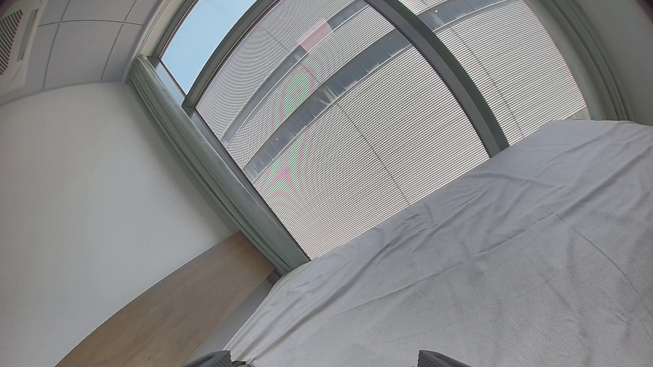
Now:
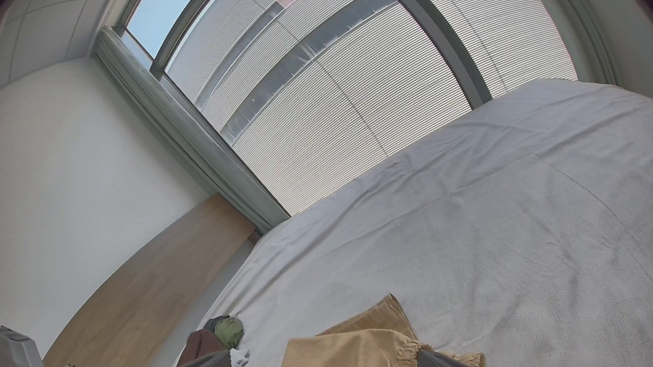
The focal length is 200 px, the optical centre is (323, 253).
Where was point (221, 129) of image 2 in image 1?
[245, 165]
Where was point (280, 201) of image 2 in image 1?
[301, 244]
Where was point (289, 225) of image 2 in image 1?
[308, 269]
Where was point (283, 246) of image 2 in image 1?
[302, 292]
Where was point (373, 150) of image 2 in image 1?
[393, 197]
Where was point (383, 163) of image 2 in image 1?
[403, 213]
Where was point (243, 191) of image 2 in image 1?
[264, 232]
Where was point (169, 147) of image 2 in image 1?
[196, 182]
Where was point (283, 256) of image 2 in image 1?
[302, 304]
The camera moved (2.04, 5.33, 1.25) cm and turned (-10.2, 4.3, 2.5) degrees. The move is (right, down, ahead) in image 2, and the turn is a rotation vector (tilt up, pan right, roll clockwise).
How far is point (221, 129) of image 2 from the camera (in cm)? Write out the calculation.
In image 1: (245, 165)
Lens distortion: too large to triangulate
Estimated depth ~ 116.0 cm
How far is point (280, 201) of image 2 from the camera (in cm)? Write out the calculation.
In image 1: (301, 244)
Lens distortion: small
Corrected for the turn = (301, 244) rotated by (10.2, -4.3, -2.5) degrees = (284, 209)
Disparity in y = 209 - 201 = 8 px, too small to triangulate
Estimated depth ~ 136.5 cm
